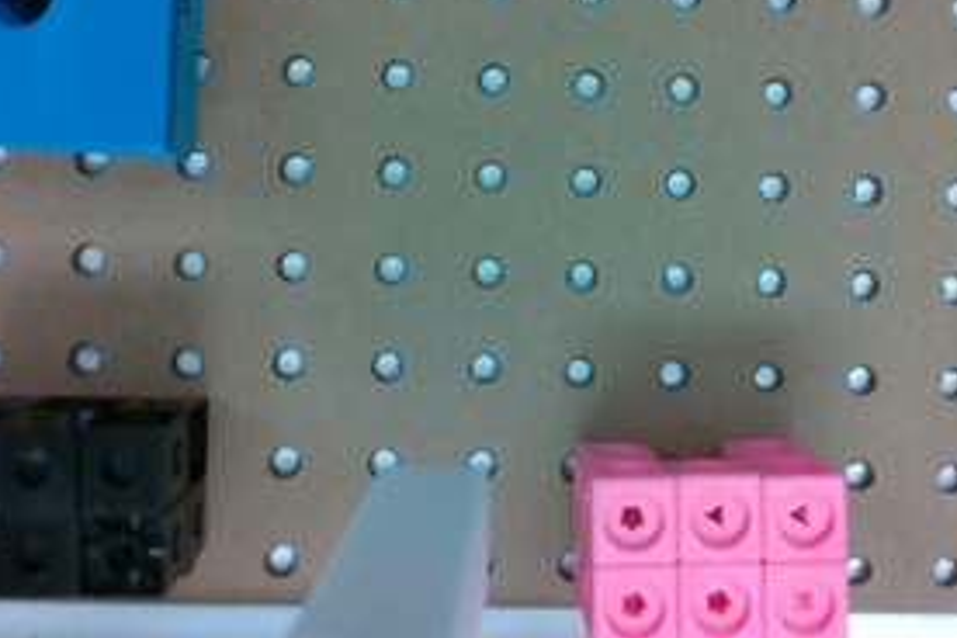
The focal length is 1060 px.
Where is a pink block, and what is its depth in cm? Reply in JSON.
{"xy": [719, 594], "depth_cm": 24.8}
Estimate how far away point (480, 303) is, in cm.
27.9
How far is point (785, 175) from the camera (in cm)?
28.5
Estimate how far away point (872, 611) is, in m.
0.29
